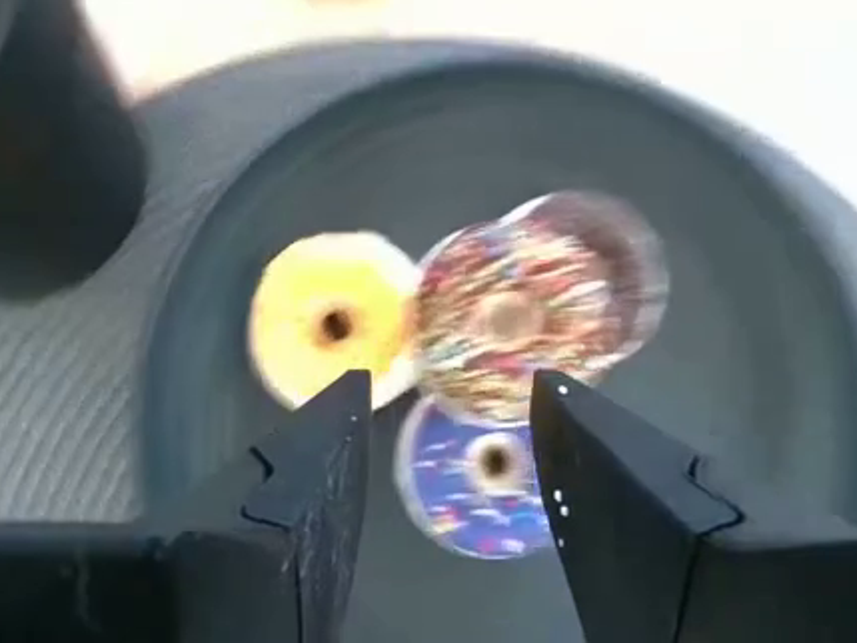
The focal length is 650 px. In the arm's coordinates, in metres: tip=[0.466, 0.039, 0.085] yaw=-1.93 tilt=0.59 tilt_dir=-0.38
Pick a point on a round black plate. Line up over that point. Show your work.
Round black plate: pixel (750, 326)
Spot straight below the gripper: (432, 418)
Gap right in the picture ≈ 0.096 m
Gap up in the picture ≈ 0.026 m
Picture right, in the arm's axes = (cos(yaw), sin(yaw)) = (cos(-1.93), sin(-1.93)) = (-0.352, -0.936)
Picture up, in the arm's axes = (-sin(yaw), cos(yaw)) = (0.936, -0.352)
Move = gap right · picture right + gap up · picture up = 0.096 · (-0.352, -0.936) + 0.026 · (0.936, -0.352) = (-0.009, -0.099) m
Goal = tip + move = (0.466, 0.039) + (-0.009, -0.099) = (0.457, -0.060) m
Length of the move = √((-0.009)² + (-0.099)²) = 0.099 m
Already lined up (within 0.02 m)? 0.099 ≥ 0.02, so no
